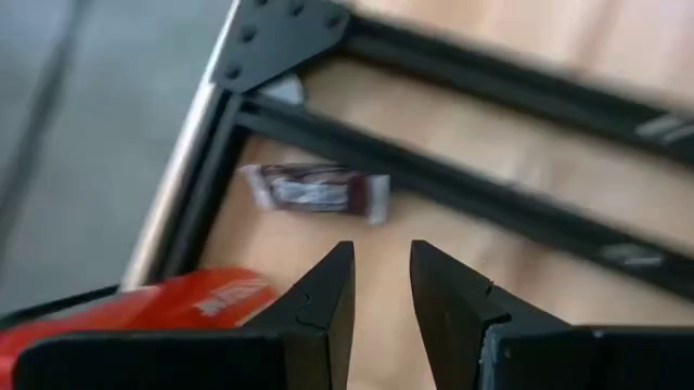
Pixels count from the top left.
**Question:** I'm trying to aim at the black frame rail located at 285,34 — tell me the sideways and up/down shift. Give it in cm. Answer in a sentence.
**Answer:** Before approaching the black frame rail located at 285,34, the arm must first move 4.6 cm to the left and 7.0 cm up.

**Question:** How far ahead of the fingertips is the black frame rail located at 285,34, measured along the gripper's pointing direction (cm)? Answer in a sentence.
**Answer:** Moving straight along its axis, the tool tip reaches the level of the black frame rail located at 285,34 after 10.0 cm.

